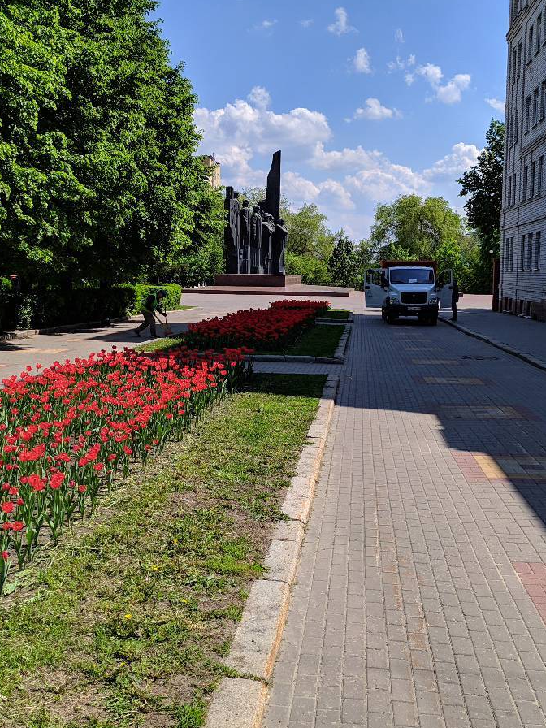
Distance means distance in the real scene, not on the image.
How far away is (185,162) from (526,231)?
19.3 m

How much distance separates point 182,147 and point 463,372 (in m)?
17.1

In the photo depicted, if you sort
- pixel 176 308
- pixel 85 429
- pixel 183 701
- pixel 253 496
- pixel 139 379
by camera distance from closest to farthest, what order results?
1. pixel 183 701
2. pixel 253 496
3. pixel 85 429
4. pixel 139 379
5. pixel 176 308

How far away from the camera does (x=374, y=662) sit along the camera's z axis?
12.5ft

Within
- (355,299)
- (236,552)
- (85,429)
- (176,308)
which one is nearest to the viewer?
(236,552)

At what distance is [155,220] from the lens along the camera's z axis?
24.2 m

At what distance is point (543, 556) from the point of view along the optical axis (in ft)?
17.3

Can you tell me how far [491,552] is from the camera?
5.36 metres

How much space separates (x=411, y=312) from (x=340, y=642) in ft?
89.9

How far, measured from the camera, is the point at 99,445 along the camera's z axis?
6259 mm

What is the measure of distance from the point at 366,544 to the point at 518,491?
2.10 metres

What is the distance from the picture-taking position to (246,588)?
4.39 meters

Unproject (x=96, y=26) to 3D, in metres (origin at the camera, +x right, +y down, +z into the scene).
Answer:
(-4.90, -9.37, 20.97)

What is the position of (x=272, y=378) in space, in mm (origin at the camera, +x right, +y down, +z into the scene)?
(-5, 228, 13136)

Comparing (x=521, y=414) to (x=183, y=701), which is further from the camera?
(x=521, y=414)

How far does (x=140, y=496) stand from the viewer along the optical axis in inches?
239

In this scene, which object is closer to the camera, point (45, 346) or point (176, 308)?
point (45, 346)

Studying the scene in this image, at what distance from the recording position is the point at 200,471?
6821 millimetres

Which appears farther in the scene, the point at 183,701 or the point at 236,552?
the point at 236,552

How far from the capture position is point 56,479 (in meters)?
4.80

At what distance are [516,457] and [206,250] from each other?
31.9 meters

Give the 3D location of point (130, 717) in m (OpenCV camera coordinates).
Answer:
(-0.56, 1.39, 3.15)

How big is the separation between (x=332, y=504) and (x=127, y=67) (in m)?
18.2
